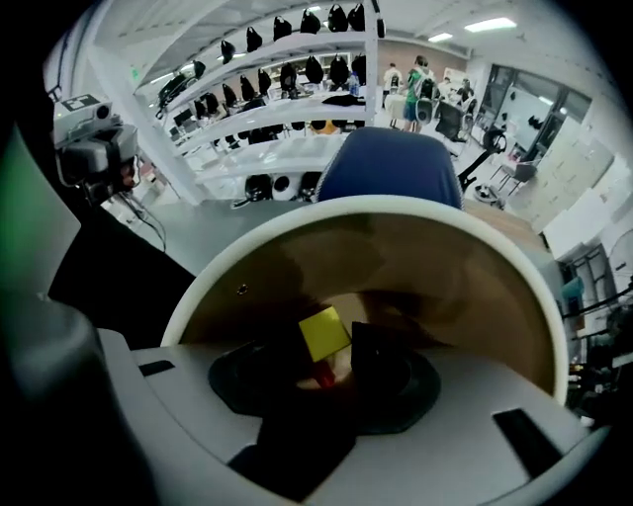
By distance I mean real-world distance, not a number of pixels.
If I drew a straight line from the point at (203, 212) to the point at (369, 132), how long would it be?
1.96 m

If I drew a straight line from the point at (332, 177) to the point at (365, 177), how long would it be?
0.10 m

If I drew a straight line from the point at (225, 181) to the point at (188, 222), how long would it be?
0.96 m

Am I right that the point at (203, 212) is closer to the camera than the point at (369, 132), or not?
No

